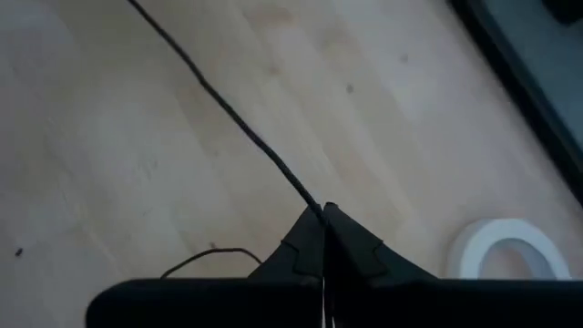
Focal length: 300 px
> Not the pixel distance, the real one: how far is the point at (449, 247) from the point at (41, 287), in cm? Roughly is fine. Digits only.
30
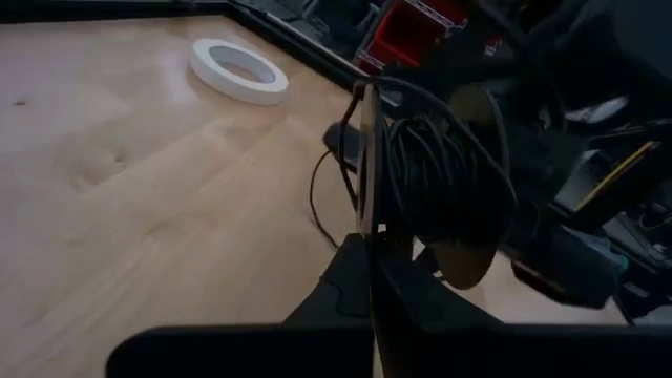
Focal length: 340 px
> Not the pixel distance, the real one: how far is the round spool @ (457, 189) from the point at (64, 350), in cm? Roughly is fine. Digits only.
17
